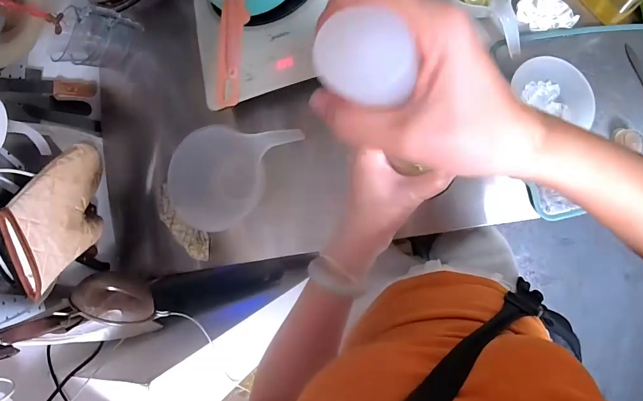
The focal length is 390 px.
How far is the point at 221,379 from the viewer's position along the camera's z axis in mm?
600

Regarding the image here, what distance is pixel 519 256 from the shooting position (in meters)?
1.243

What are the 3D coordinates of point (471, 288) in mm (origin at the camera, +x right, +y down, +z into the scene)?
(166, 95, 404)

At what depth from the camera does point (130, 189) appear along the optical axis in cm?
78.5

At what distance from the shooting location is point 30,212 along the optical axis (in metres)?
0.396

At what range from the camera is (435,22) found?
137 millimetres

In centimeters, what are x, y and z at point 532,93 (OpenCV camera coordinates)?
(29.9, -16.4, 49.5)

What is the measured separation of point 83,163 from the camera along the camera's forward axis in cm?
49.1

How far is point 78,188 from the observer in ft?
1.566

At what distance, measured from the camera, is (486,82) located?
0.152 m

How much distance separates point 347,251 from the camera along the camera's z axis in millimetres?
359

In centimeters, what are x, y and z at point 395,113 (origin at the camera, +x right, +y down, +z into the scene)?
(3.0, -3.6, 15.7)
